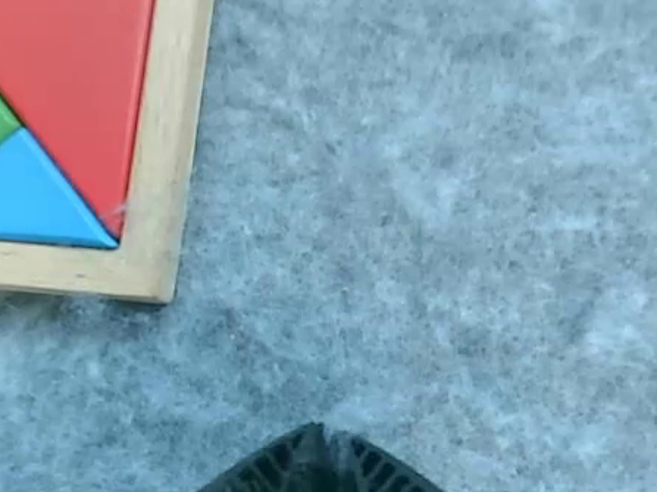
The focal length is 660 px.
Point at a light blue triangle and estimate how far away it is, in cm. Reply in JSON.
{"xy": [16, 194], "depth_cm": 13.7}
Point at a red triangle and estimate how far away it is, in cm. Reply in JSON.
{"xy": [60, 71], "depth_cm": 14.1}
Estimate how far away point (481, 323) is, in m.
0.136
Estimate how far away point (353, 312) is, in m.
0.138
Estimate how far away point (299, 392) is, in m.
0.136
